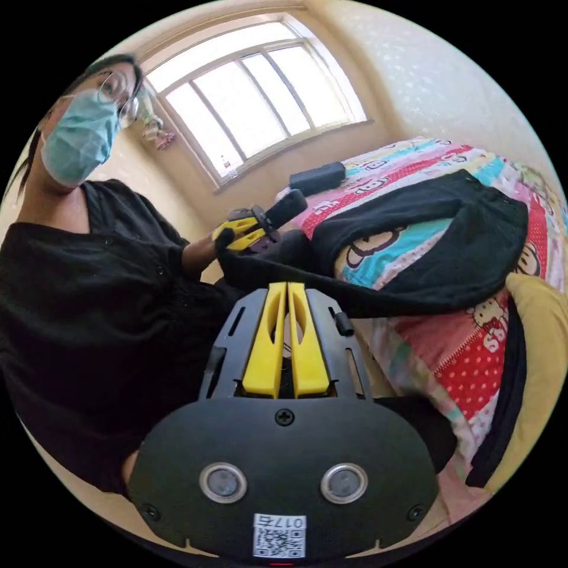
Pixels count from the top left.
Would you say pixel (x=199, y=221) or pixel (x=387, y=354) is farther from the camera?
pixel (x=199, y=221)
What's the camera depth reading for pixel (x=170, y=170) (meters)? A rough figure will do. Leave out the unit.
1.13
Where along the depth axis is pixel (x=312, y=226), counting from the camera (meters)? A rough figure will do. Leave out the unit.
0.59
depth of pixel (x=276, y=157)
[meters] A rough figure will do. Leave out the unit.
1.32
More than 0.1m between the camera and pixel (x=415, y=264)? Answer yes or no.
Yes
